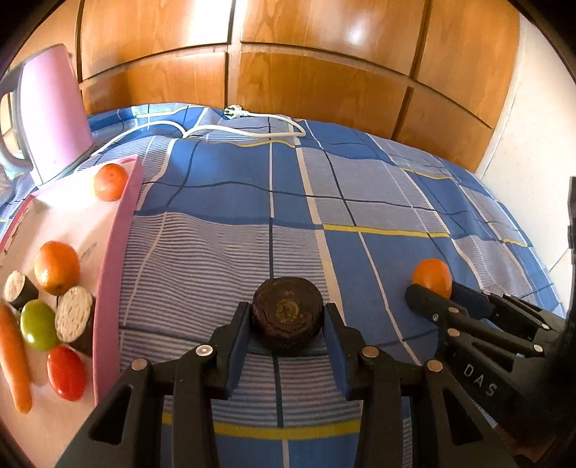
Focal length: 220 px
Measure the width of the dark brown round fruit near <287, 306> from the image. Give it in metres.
Approximately 0.04 metres.
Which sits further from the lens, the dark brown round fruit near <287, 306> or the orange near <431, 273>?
The orange lies farther out.
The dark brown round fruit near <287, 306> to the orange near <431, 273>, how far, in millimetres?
My estimate is 109 millimetres.
